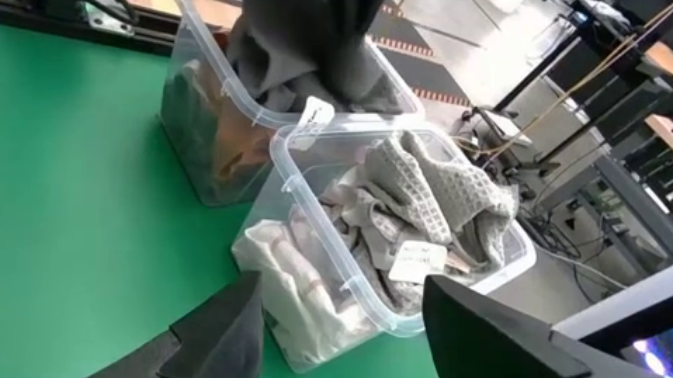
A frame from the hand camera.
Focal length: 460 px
### distance camera pixel <16, 332>
(Unit: metres) Just the number.
0.264

### Is distance camera to pixel <7, 297> smaller than 0.1 metres? Answer yes or no.
no

### depth from camera for pixel <204, 367>
(Unit: metres) Just the number.
0.061

### I'd like to know the distance between pixel <16, 332> and pixel <559, 124>. (Unit: metres) Just the number.
3.447

### which one is more distant pixel <648, 55> or pixel <165, 259>
pixel <648, 55>

### Depth to pixel <637, 65>, please. (Unit: metres) Just the number.
2.603

### Please report the distance between the lens and pixel <559, 124>. (Unit: metres) Just the number.
3.220

